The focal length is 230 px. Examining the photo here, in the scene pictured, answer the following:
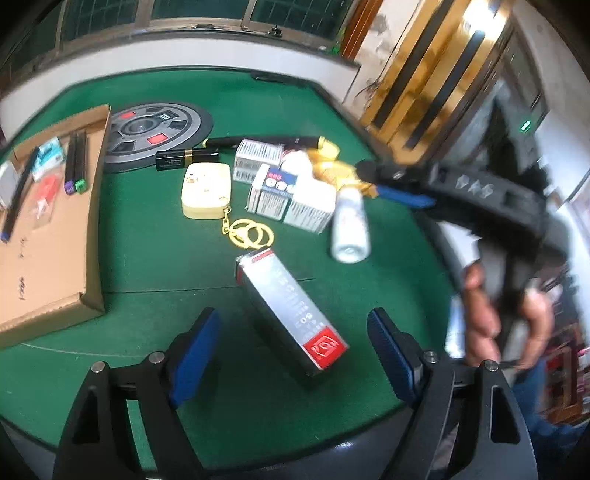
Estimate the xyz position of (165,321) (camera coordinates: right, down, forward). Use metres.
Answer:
(-0.089, 0.050, 0.132)

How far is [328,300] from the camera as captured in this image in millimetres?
182

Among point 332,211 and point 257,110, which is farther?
point 257,110

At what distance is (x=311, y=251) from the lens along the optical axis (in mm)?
206

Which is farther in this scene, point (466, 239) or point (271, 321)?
point (466, 239)

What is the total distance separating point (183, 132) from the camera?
0.255 m

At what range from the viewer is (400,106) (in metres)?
1.189

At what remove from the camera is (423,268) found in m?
0.245

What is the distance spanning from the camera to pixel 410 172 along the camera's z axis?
0.444 ft

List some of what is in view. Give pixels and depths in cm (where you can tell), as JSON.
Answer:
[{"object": "cream case", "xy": [207, 190], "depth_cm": 18.5}, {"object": "cardboard tray", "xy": [55, 273]}, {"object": "round grey disc", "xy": [159, 129], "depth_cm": 24.5}]

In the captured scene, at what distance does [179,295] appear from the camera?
146 millimetres

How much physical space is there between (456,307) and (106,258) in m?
0.377

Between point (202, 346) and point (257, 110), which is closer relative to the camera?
point (202, 346)

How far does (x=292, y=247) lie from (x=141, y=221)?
5.55 inches

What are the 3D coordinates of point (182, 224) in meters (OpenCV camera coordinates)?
(-0.097, -0.021, 0.179)

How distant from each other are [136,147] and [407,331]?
370 millimetres

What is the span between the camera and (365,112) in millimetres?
1408

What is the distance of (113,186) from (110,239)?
0.071 meters
